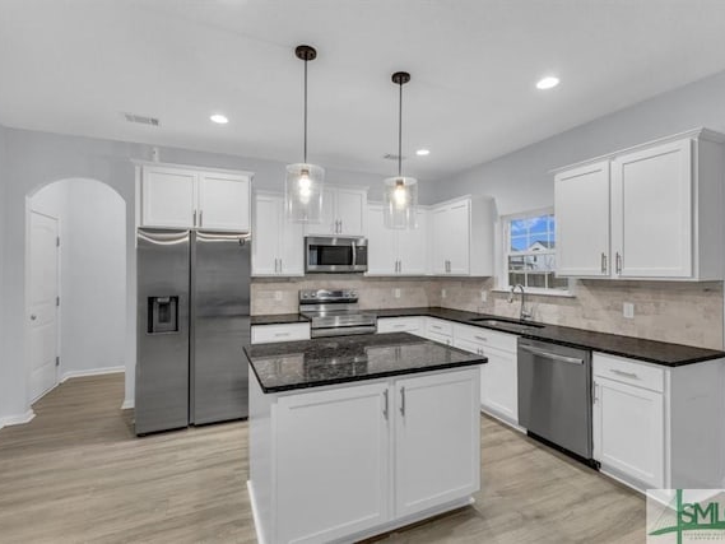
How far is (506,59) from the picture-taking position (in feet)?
7.66

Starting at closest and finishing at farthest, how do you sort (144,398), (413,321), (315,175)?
(315,175)
(144,398)
(413,321)

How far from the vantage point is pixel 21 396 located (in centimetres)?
362

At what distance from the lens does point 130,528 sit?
7.07ft

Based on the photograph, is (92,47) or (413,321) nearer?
(92,47)

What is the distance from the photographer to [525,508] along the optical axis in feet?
7.42

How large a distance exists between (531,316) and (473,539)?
7.90 ft

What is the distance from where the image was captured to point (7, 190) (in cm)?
353

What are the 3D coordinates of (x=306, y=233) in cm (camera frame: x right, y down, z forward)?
(-65, -44, 437)

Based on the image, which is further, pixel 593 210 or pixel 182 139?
pixel 182 139

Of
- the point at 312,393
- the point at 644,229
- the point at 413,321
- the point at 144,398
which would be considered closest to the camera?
the point at 312,393

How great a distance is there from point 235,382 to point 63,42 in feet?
9.46

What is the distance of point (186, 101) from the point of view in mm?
2962

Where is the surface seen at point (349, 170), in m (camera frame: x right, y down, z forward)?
(-0.16, -1.35, 4.95)

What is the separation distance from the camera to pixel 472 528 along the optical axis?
82.6 inches

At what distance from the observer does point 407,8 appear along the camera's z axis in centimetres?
189

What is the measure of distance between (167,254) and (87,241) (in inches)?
104

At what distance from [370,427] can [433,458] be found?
0.46 m

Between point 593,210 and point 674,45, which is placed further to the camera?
point 593,210

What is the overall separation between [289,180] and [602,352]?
237cm

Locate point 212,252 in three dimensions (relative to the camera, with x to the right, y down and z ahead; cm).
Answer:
(-144, -18, 362)

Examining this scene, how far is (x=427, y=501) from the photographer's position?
207 centimetres

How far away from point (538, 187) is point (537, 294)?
111 cm
